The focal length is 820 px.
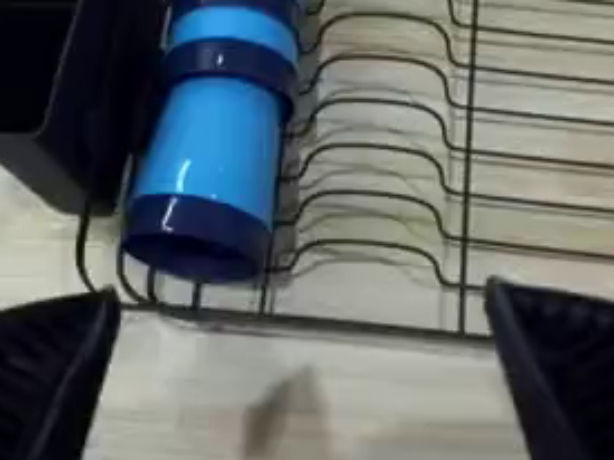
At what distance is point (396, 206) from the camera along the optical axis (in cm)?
48.5

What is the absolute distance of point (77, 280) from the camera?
18.57 inches

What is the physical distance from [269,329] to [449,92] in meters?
0.18

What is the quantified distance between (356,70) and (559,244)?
162mm

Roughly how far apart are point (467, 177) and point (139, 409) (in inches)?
9.11

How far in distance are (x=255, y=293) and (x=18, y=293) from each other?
0.451ft

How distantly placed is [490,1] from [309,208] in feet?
0.60

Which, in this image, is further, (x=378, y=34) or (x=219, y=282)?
(x=378, y=34)

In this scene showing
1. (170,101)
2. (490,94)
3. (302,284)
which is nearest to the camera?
(170,101)

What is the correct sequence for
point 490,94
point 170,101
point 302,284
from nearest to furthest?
point 170,101
point 302,284
point 490,94

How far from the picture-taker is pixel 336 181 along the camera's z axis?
0.49m

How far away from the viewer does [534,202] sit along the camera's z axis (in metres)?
0.48

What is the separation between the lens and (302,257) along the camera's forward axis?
0.48 meters

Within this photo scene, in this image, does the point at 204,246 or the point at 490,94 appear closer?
the point at 204,246

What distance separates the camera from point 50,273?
0.47 meters

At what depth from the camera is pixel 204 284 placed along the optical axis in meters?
0.47

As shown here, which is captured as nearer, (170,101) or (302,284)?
(170,101)

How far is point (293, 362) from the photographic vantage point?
45.8 cm

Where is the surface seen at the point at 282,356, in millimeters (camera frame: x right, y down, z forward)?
(-14, 71, 459)

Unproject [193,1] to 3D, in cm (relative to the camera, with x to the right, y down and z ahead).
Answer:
(-6.0, -12.0, 42.5)

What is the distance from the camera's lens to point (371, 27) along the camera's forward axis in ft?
1.71

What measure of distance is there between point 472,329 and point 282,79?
0.17 metres

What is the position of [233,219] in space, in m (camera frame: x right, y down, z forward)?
(-0.035, -0.005, 0.391)
